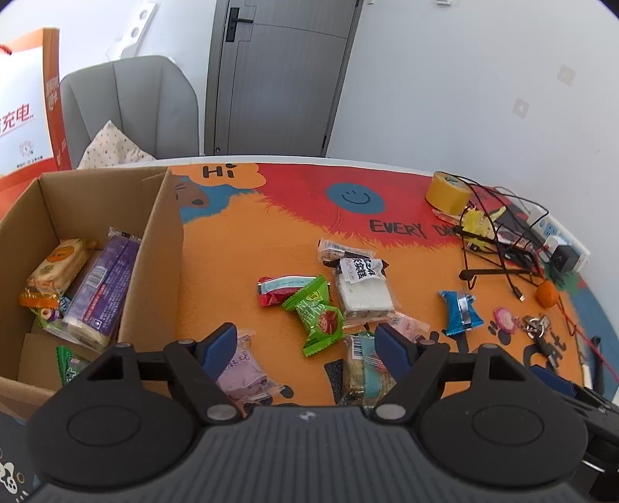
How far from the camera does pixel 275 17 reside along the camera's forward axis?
1262 millimetres

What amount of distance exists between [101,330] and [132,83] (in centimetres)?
82.9

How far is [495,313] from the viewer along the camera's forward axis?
1.012ft

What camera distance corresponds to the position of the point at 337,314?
0.237m

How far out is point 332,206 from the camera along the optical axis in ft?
1.344

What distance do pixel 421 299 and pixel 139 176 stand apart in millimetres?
314

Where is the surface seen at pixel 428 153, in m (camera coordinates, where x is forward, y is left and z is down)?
(1.030, -0.495, -0.425)

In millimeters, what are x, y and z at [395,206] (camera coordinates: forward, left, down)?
(450, -147, -86)

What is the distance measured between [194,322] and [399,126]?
1279 mm

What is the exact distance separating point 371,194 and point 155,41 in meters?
1.682

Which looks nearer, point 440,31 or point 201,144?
point 440,31

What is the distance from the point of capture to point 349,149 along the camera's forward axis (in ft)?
5.564

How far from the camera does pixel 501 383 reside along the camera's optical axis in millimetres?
61

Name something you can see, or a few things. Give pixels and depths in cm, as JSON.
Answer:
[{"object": "cardboard box", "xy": [163, 247], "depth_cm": 19.2}]

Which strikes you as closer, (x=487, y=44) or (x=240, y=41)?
(x=487, y=44)

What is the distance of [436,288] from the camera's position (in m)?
0.324

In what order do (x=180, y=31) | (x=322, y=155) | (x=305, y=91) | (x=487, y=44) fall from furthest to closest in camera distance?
(x=322, y=155) → (x=305, y=91) → (x=180, y=31) → (x=487, y=44)

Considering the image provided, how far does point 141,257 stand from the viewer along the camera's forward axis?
14.9 cm
